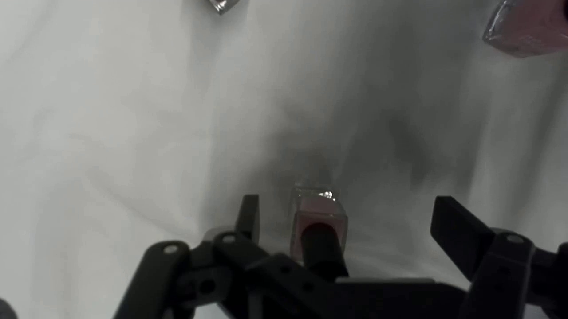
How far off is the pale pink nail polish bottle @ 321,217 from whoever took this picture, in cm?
Looks like 14.8 cm.
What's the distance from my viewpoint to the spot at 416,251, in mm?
Maybe 201 mm.
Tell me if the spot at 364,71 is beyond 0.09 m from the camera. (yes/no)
Yes.
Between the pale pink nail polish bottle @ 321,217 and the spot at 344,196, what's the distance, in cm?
Best guess: 5.1 cm.
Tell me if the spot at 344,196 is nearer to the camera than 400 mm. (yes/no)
Yes.
